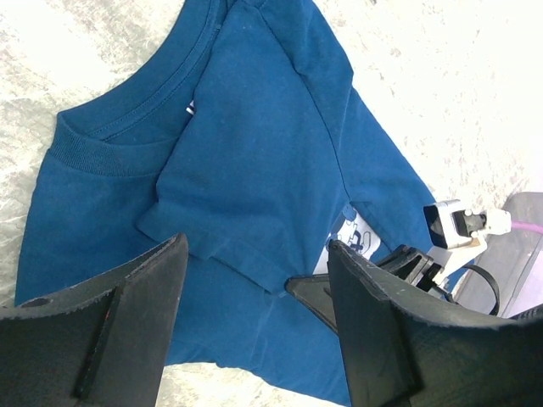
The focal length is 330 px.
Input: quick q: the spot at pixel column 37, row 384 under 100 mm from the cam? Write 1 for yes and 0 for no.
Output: 1
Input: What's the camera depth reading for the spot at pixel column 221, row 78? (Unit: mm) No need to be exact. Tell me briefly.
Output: Roughly 250 mm from the viewpoint.
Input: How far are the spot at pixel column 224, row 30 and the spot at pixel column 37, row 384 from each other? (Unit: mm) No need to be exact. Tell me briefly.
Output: approx 244 mm
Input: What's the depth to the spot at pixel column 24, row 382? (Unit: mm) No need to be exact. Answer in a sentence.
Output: The spot at pixel column 24, row 382 sits about 57 mm away.
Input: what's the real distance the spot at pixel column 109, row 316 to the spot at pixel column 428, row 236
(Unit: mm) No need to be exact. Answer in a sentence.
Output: That's roughly 501 mm.
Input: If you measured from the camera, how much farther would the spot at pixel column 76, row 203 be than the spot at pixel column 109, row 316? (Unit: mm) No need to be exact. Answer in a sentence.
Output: Depth difference is 132 mm.
